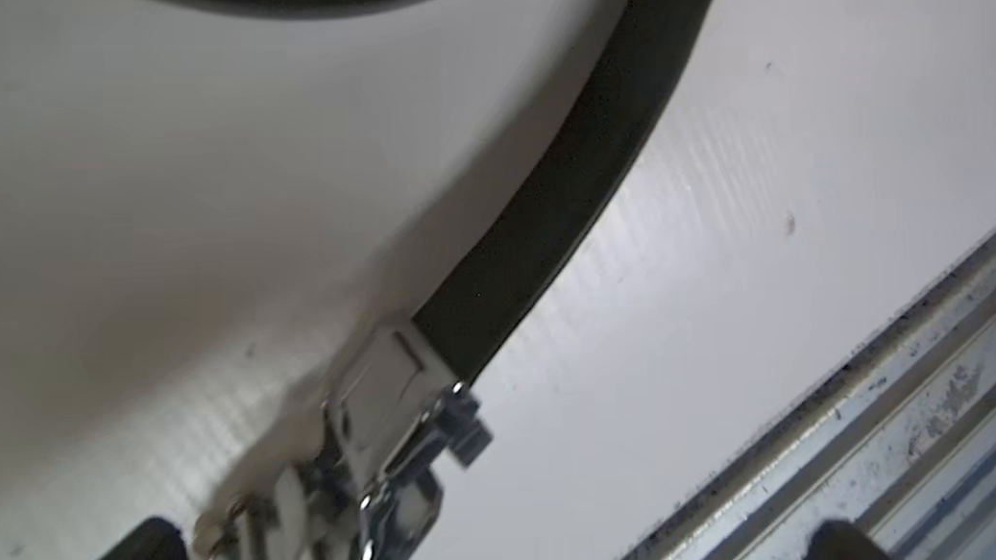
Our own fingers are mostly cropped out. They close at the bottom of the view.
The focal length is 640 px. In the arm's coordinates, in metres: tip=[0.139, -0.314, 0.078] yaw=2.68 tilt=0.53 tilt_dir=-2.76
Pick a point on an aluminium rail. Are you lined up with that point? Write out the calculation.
Aluminium rail: pixel (879, 414)
Where the gripper would land: (435, 446)
Error right in the image: about 0.152 m
Error up in the image: about -0.027 m (as if seen from straight overhead; perspective puts the point's pixel above the landing spot)
Image right, in the arm's axes = (cos(yaw), sin(yaw)) = (cos(2.68), sin(2.68)) = (-0.895, 0.445)
Image up, in the arm's axes = (-sin(yaw), cos(yaw)) = (-0.445, -0.895)
Move = error right * image right + error up * image up = 0.152 * (-0.895, 0.445) + (-0.027) * (-0.445, -0.895) = (-0.124, 0.092) m
Target = tip + move = (0.139, -0.314) + (-0.124, 0.092) = (0.015, -0.222) m
Distance to move = sqrt((-0.124)^2 + 0.092^2) = 0.154 m
Lined up (within 0.02 m)? 0.154 >= 0.02, so no
